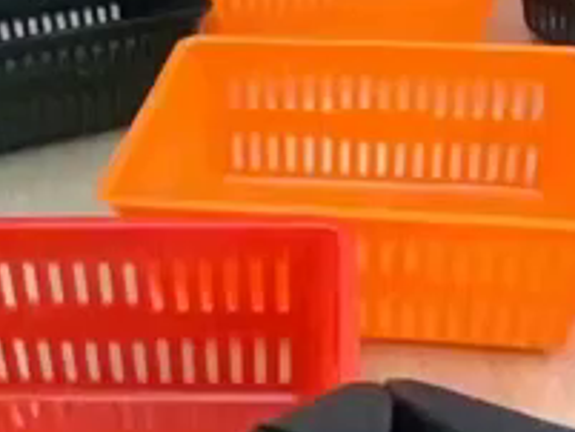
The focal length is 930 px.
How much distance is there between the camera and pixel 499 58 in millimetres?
337

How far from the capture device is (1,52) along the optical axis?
14.39 inches

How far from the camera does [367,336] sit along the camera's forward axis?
305 mm

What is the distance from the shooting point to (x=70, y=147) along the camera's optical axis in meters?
0.41

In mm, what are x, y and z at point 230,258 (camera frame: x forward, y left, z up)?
(257, 16, -12)

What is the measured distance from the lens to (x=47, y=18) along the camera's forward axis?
1.507 ft

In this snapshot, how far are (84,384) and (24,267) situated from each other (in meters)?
0.04

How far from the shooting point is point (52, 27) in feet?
1.51

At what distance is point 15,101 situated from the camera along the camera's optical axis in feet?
1.26

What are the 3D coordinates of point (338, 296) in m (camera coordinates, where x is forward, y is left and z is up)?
(0.242, -0.013, -0.021)

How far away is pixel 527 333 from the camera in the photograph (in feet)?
0.97

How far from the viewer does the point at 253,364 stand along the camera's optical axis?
0.915 feet

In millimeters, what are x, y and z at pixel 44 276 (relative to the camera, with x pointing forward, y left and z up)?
(264, 69, -17)
